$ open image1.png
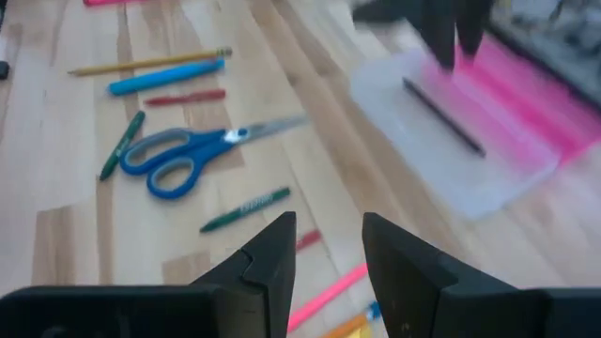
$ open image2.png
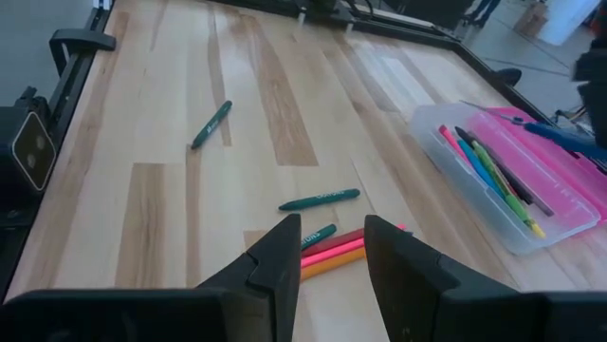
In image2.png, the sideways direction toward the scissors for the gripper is right.
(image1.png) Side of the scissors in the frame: left.
